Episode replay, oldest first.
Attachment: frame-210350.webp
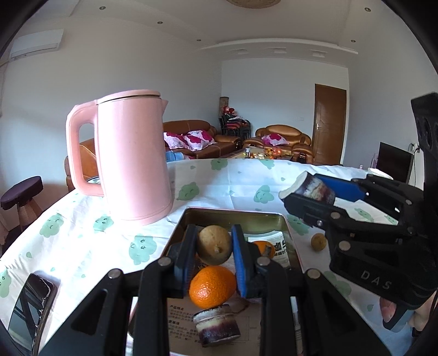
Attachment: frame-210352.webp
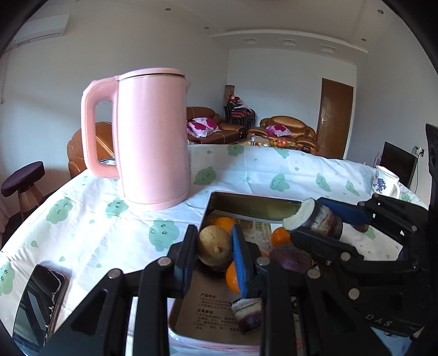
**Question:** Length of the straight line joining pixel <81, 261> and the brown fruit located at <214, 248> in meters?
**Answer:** 0.193

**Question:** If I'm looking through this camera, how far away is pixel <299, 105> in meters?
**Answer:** 3.443

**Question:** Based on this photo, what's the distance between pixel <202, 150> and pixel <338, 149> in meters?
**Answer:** 4.444

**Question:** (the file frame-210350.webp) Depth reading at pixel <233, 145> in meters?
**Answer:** 3.298

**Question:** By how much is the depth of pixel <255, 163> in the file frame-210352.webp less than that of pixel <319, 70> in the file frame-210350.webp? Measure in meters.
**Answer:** 2.406

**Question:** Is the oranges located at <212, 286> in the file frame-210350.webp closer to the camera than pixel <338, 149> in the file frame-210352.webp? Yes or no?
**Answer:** yes

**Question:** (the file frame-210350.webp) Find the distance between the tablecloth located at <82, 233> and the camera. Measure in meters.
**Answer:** 0.231

